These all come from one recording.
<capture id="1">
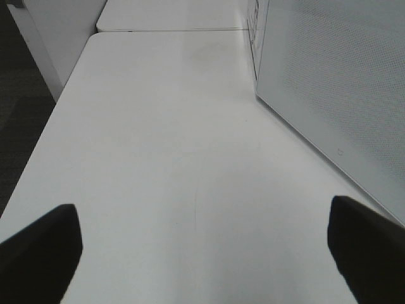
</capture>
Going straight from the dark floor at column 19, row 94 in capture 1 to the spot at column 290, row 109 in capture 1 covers 187 cm.
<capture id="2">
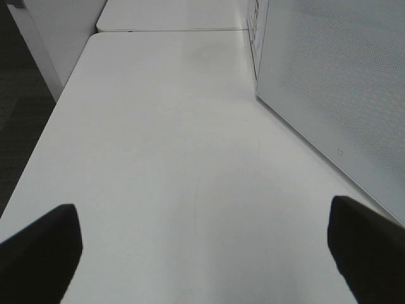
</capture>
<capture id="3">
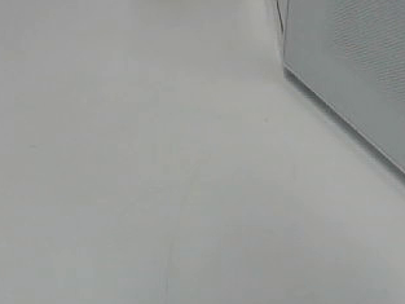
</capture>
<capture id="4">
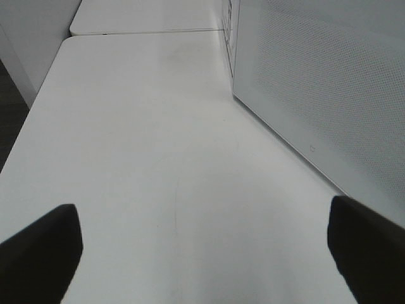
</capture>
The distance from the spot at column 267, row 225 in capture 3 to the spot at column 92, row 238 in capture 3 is 12 cm.
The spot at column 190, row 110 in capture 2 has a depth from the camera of 53 cm.
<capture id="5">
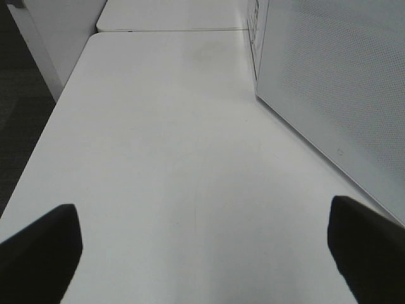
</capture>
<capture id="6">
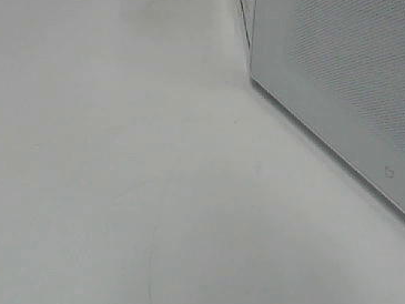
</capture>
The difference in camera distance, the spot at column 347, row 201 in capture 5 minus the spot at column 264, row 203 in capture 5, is -30 cm.
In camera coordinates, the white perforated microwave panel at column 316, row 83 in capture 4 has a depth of 37 cm.
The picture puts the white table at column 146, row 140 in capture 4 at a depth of 48 cm.
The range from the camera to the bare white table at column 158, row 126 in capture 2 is 51 cm.
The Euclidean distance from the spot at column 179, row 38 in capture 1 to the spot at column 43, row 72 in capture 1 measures 29 cm.
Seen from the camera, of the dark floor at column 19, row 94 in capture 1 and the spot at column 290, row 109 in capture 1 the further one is the dark floor at column 19, row 94 in capture 1.
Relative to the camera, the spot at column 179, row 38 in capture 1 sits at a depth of 70 cm.
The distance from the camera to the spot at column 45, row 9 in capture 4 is 61 cm.
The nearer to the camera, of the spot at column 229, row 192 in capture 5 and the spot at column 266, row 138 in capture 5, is the spot at column 229, row 192 in capture 5.
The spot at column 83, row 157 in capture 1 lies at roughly 47 cm from the camera.
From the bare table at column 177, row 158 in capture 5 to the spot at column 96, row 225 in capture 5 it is 14 cm.
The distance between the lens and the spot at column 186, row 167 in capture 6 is 47 cm.
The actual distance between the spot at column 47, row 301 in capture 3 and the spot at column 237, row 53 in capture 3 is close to 27 cm.
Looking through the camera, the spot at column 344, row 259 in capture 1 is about 11 cm away.
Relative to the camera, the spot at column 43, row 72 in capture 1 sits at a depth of 57 cm.
